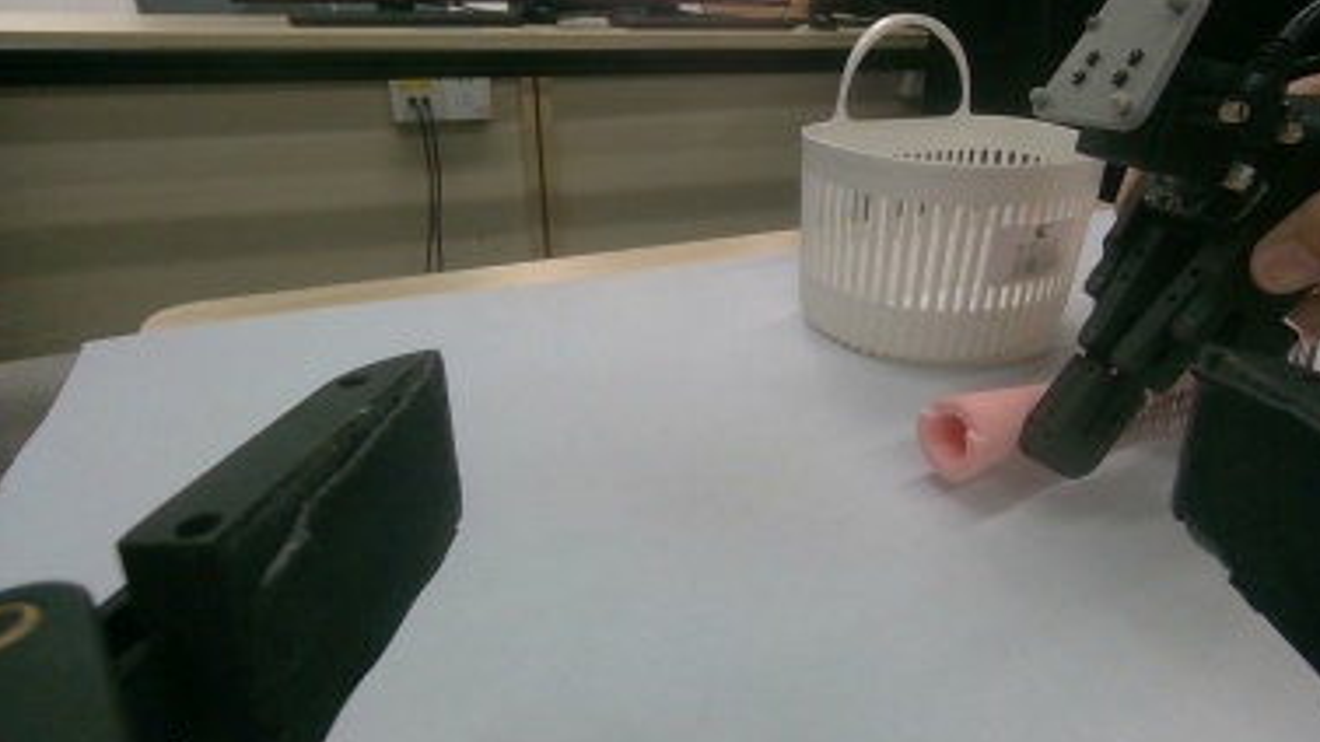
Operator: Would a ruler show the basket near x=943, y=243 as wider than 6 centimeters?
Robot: Yes.
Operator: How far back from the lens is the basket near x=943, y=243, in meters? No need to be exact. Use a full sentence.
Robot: The distance from the camera to the basket near x=943, y=243 is 0.34 meters.
